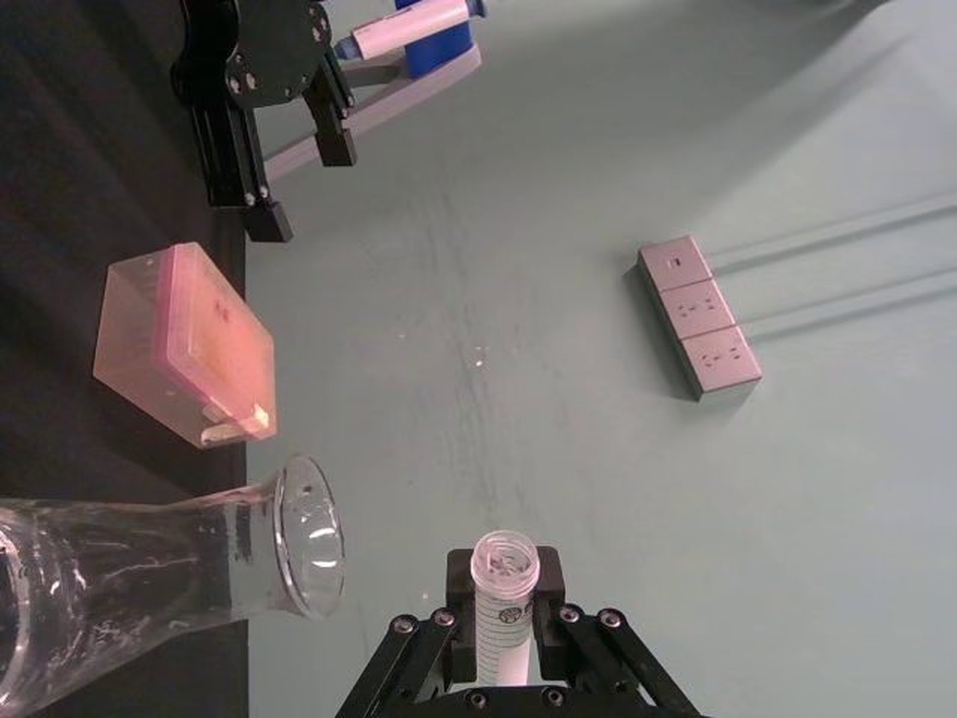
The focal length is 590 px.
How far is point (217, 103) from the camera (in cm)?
21.8
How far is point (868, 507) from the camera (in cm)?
72.4
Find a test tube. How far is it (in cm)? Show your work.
Position in the image: (506, 590)
Opposite edges: (476, 608), (531, 608)
Apparent size = 531 - 476 = 55 px
True size ~ 1.4 cm
Depth = focal length * true size / apparent size = 590 * 1.4 / 55 = 15.0 cm
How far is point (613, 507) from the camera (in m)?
0.761
